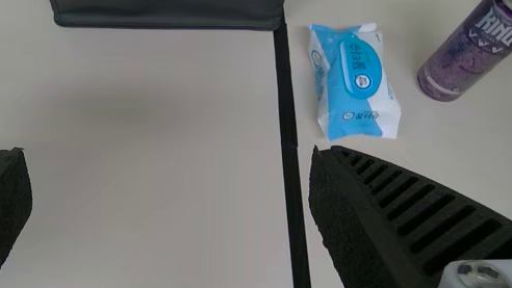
### Could a parallel gripper set to 20 centimetres close around the blue-and-white wipes pack at (359, 104)?
A: Yes
B: No
A

### Actual length of the blue-and-white wipes pack at (359, 104), please.
A: 33.4 centimetres
B: 54.2 centimetres
C: 20.6 centimetres
D: 12.7 centimetres
D

### The purple drink can at (497, 24) — depth?
A: 20.6 centimetres
B: 70.1 centimetres
C: 38.0 centimetres
C

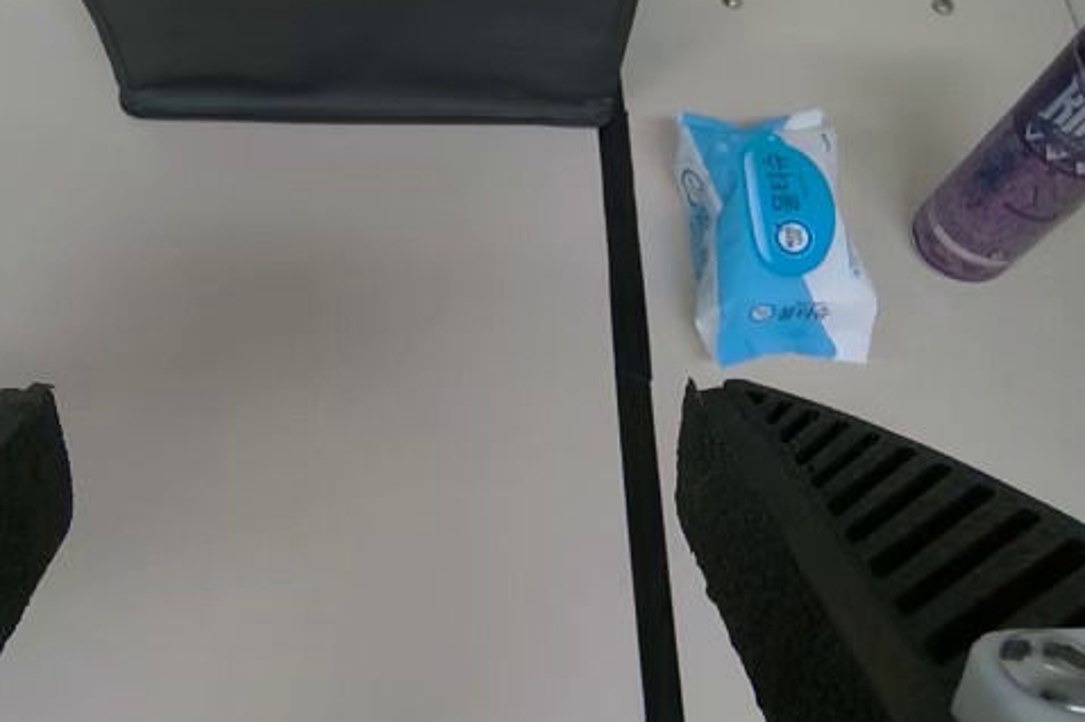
### The blue-and-white wipes pack at (786, 284) — depth?
A: 28.9 centimetres
B: 44.1 centimetres
B

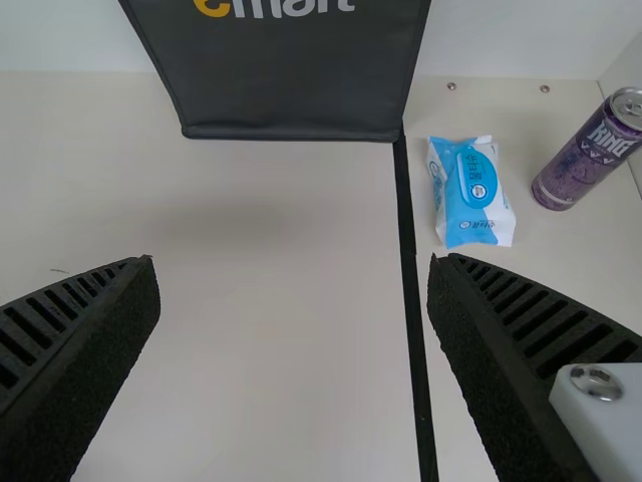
### The blue-and-white wipes pack at (471, 201) — depth?
A: 20.4 centimetres
B: 44.2 centimetres
C: 4.3 centimetres
D: 9.4 centimetres
B

